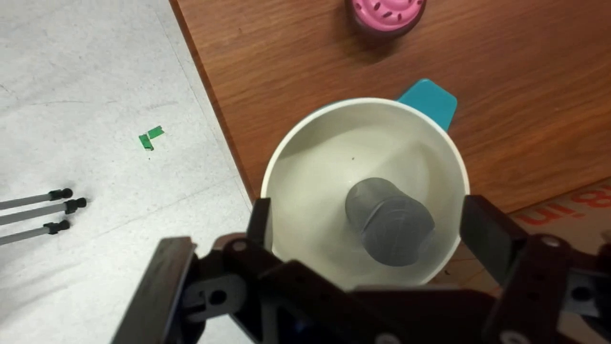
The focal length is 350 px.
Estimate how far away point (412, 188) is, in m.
0.24
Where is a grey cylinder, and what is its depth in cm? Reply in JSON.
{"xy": [389, 222], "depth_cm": 20.0}
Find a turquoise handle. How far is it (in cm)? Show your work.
Pixel: (429, 102)
Edges: (409, 87), (453, 115)
Size in the image = sqrt((453 - 409)**2 + (115 - 87)**2) = 52 px
Real size ~ 3.0 cm
Distance = focal length * real size / size in the image = 350 * 3.0 / 52 = 20.2 cm
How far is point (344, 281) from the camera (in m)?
0.24
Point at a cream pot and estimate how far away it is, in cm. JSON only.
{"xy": [305, 190], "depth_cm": 25.6}
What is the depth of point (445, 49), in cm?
25.1
